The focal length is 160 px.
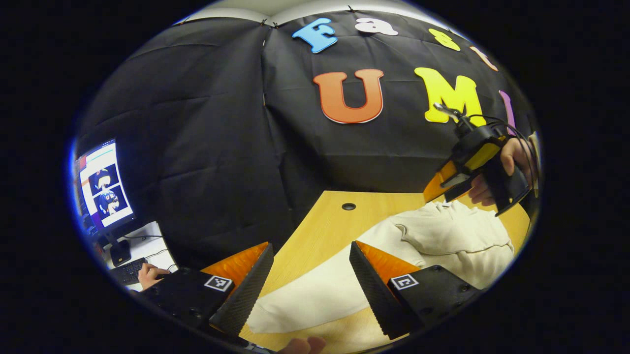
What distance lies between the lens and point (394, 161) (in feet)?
1.882

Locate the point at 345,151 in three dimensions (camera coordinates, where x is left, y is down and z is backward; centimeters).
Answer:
(-12.8, -13.5, -63.0)

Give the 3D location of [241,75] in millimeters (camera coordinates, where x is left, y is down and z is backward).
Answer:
(341, -561, -526)

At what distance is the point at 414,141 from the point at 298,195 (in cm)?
61.8

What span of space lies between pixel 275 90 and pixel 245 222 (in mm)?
741

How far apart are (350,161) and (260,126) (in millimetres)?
442

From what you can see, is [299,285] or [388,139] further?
[388,139]

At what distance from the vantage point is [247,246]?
72.7 centimetres

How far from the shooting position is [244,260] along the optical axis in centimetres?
9.7

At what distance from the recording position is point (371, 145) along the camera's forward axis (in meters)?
0.587

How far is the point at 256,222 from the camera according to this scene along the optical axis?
0.740m

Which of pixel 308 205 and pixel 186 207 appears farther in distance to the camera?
pixel 308 205

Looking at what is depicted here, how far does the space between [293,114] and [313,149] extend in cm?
20.1

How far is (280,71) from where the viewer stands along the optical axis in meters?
0.564

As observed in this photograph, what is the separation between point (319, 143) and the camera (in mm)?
653

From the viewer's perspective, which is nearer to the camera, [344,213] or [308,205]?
[344,213]

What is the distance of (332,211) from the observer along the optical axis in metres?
0.534
